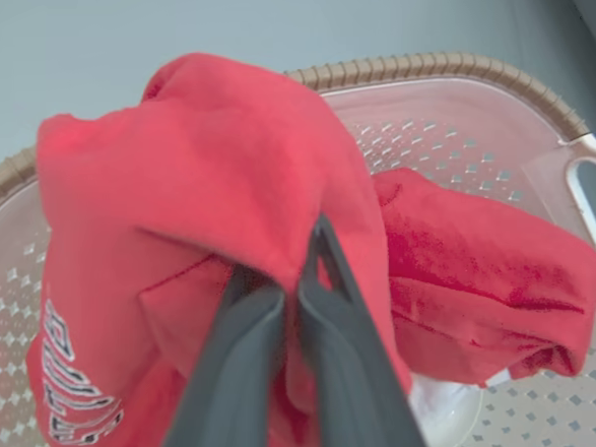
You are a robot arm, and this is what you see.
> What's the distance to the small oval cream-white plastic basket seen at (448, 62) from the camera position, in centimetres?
Approx. 22.9 cm
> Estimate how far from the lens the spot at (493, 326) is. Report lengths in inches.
Approx. 7.6 in
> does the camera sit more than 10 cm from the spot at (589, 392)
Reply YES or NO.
YES
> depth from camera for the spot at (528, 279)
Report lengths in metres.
Approx. 0.195 m
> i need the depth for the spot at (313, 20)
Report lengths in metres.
Approx. 0.407 m
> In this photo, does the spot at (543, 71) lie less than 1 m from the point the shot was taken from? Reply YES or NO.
YES
